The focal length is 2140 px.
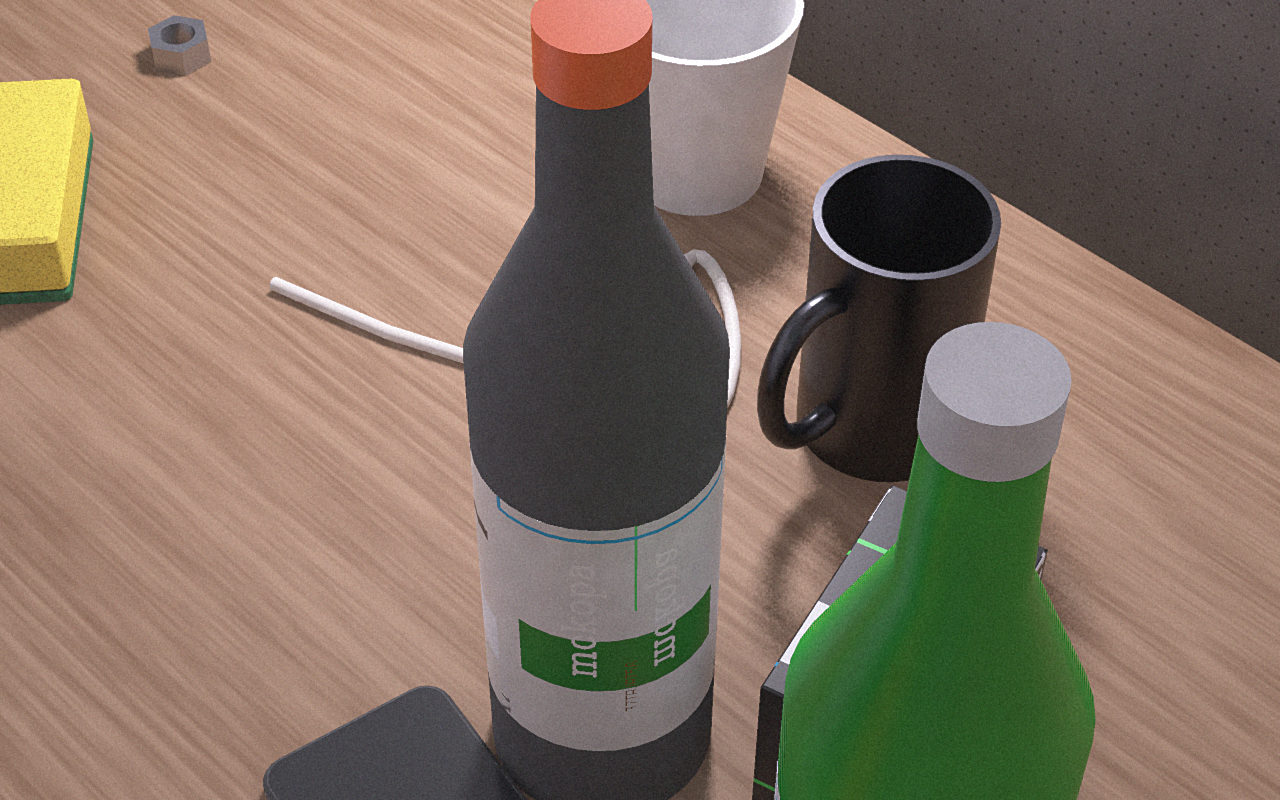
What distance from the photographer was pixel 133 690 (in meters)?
0.753

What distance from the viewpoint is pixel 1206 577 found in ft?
2.592

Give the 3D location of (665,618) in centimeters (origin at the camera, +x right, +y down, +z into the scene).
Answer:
(0.8, 6.6, 64.8)

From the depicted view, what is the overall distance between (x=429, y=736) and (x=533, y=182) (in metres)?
0.299

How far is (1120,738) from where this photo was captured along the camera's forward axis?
2.431ft

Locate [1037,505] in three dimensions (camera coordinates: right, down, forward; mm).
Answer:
(85, 23, 458)

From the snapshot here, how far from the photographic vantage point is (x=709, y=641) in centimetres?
68.5

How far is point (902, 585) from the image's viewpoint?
0.483 metres

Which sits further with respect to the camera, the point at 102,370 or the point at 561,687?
the point at 102,370

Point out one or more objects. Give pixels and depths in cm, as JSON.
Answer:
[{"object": "cup", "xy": [716, 97], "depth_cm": 86.7}, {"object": "mug", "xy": [878, 309], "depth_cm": 75.7}]

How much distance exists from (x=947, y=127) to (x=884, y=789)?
1.994 ft

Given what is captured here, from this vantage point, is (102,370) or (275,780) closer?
(275,780)

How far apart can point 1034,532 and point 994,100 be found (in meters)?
0.588

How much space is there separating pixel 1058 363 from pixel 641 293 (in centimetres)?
15.4

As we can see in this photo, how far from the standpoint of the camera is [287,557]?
2.608 feet

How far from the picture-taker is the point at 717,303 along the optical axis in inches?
35.00

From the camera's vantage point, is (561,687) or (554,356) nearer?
(554,356)

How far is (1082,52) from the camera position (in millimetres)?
964
